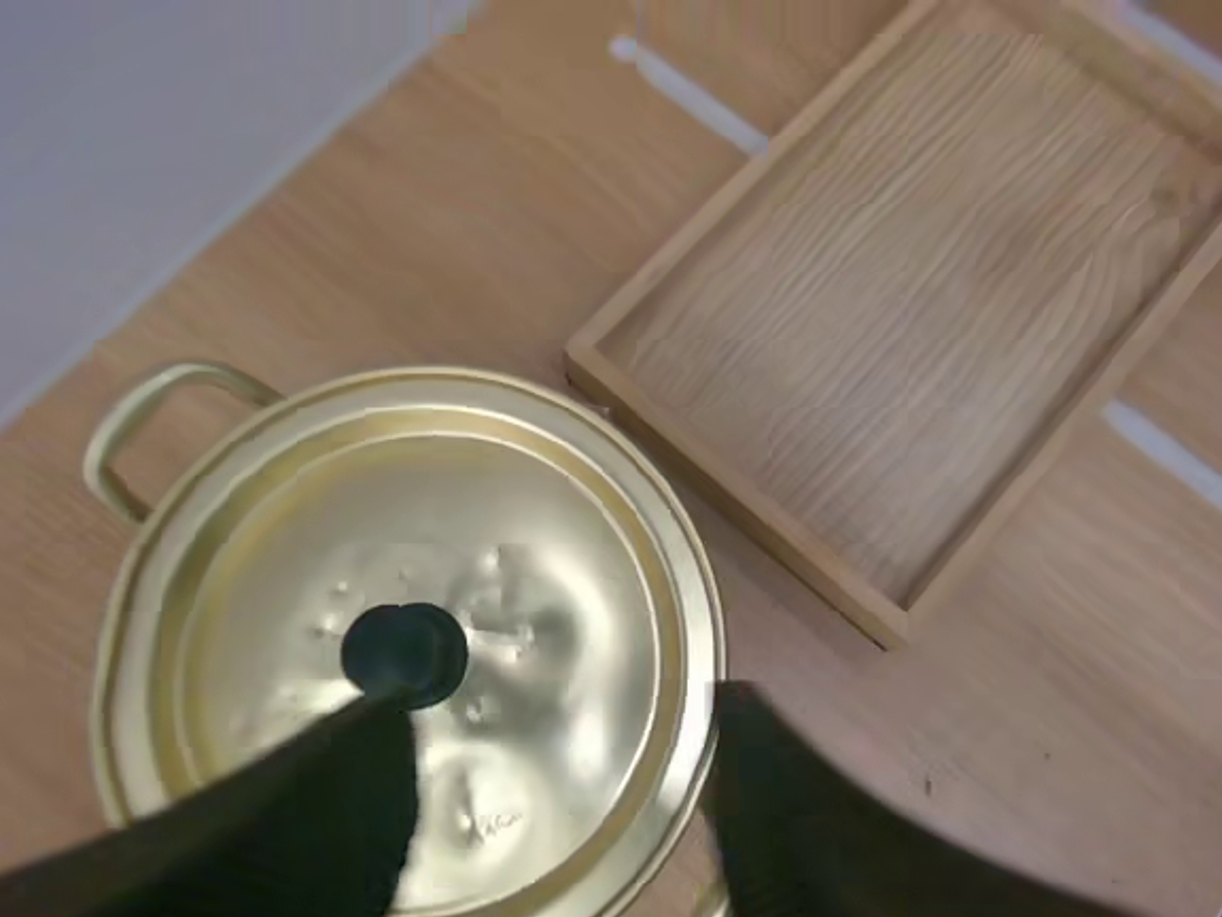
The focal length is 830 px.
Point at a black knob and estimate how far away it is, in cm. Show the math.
Pixel: (404, 652)
Edges: (340, 656), (467, 656)
Size in pixels = 467 - 340 = 127 px
Real size: about 3.5 cm
Depth = focal length * real size / size in pixels = 830 * 3.5 / 127 = 22.9 cm
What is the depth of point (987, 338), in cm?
34.6
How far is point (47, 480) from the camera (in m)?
0.35
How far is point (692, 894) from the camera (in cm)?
29.5
